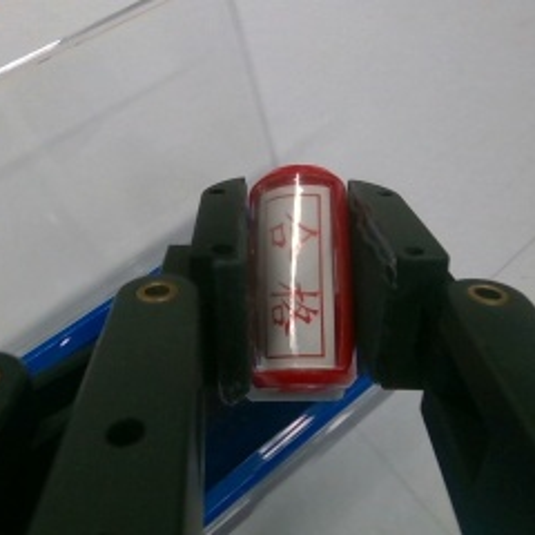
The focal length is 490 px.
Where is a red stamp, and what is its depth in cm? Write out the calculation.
Location: (297, 286)
Edges: (302, 166), (302, 397)
Apparent span = 397 - 166 = 231 px
Physical span ≈ 5.0 cm
Depth = focal length · physical span / apparent span = 490 · 5.0 / 231 = 10.6 cm
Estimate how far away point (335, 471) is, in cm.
16.6
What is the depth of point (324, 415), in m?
0.16
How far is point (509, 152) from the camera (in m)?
0.23
